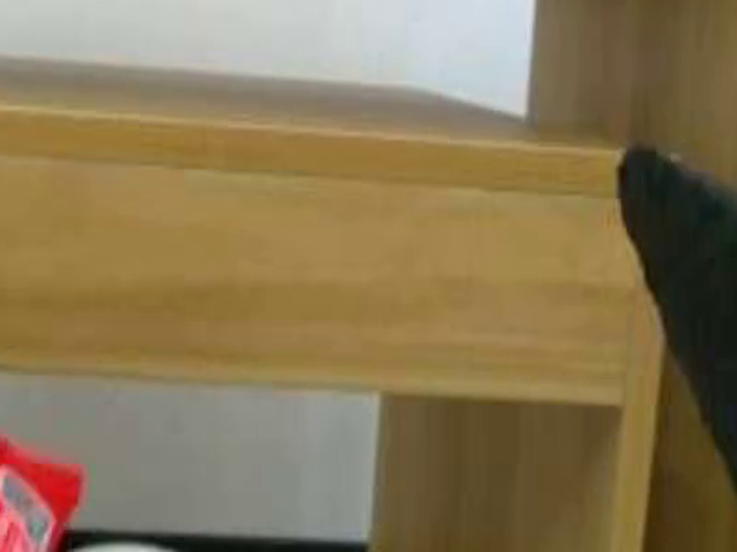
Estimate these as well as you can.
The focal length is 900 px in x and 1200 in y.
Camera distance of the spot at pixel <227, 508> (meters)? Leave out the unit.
1.119
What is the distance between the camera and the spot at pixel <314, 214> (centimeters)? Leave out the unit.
40.4
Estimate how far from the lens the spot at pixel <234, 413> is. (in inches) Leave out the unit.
42.7
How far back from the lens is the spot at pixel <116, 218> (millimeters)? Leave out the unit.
380
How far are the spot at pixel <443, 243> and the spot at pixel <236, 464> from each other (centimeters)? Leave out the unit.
74.4
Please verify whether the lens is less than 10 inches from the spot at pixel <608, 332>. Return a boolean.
false
